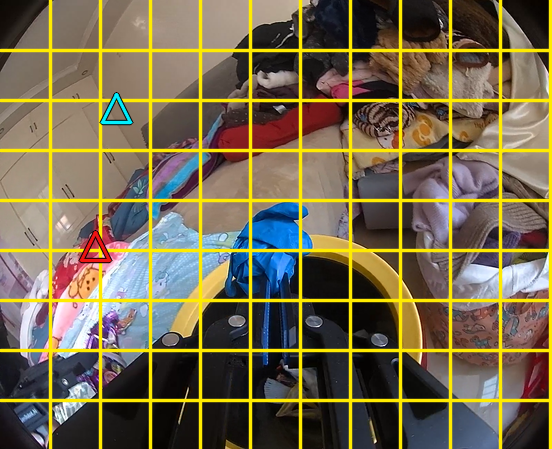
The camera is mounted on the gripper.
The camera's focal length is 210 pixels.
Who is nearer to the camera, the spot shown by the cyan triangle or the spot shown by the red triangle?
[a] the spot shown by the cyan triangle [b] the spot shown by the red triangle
[b] the spot shown by the red triangle
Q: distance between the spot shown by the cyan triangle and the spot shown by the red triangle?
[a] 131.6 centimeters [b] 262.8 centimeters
[b] 262.8 centimeters
